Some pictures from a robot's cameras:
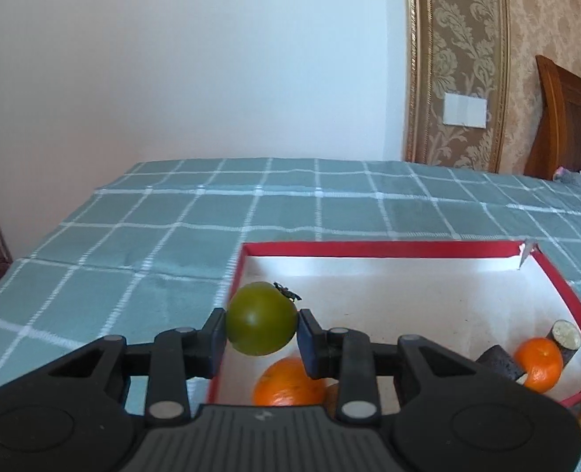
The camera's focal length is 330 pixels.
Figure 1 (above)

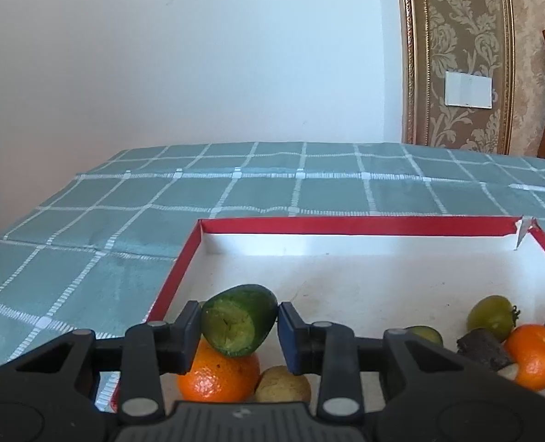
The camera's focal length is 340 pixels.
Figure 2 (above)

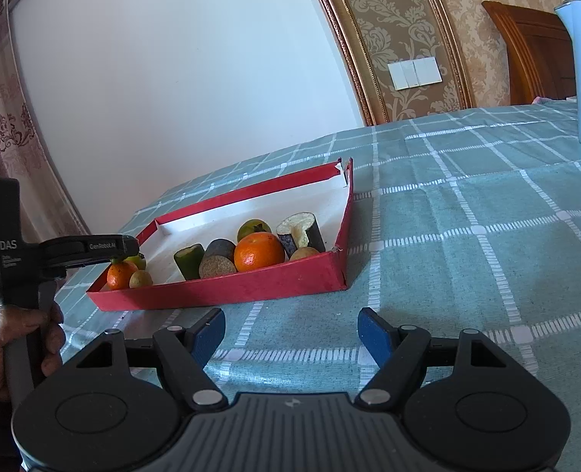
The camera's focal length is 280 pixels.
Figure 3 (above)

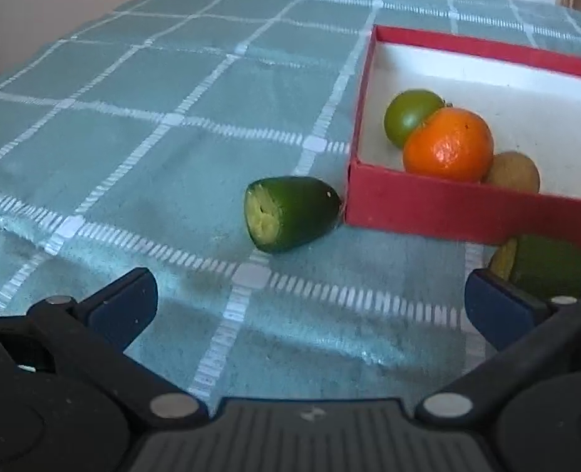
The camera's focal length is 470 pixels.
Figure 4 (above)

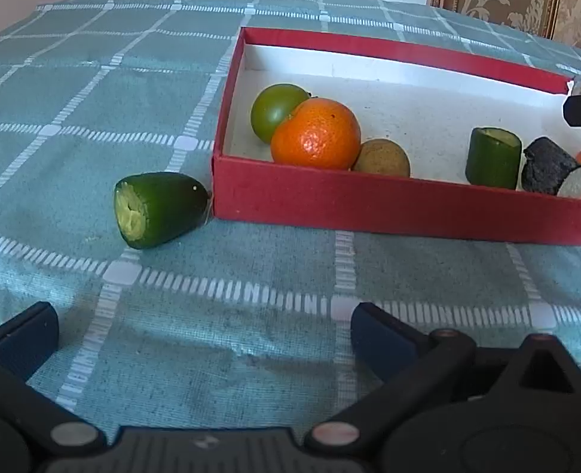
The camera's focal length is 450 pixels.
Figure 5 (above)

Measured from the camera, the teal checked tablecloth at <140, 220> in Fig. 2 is 0.371 metres away.
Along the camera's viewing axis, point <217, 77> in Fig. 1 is 0.715 metres out.
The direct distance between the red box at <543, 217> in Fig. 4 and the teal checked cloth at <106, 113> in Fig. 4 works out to 0.260 metres.
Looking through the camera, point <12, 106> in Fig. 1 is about 0.586 metres away.
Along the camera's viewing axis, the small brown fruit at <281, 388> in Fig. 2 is 0.152 metres out.
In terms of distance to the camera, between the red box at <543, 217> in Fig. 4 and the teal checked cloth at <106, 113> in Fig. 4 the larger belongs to the teal checked cloth.
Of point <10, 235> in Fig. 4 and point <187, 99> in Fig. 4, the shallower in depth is point <10, 235> in Fig. 4.
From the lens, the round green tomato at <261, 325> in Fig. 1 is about 0.134 metres away.
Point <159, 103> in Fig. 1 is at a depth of 0.711 metres.
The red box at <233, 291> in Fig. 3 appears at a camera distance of 0.216 metres.
